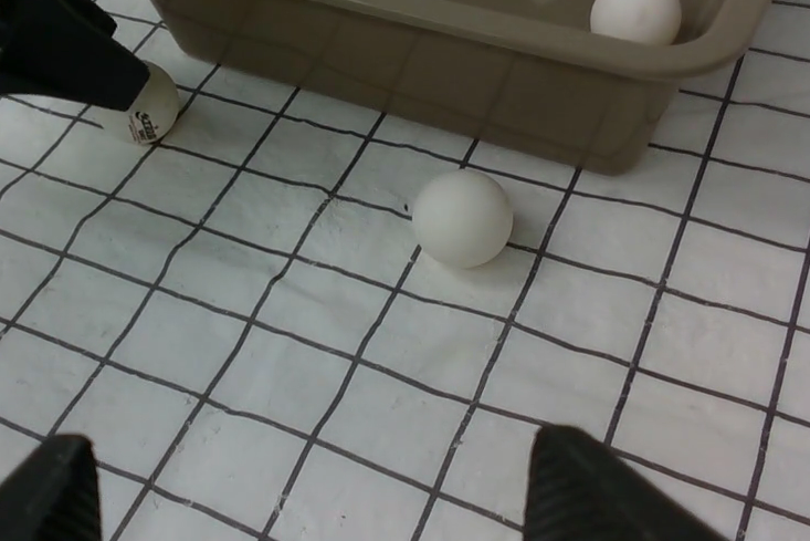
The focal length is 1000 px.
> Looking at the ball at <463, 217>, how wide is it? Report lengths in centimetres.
4.0 centimetres
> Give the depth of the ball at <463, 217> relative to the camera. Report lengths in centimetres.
39.3 centimetres
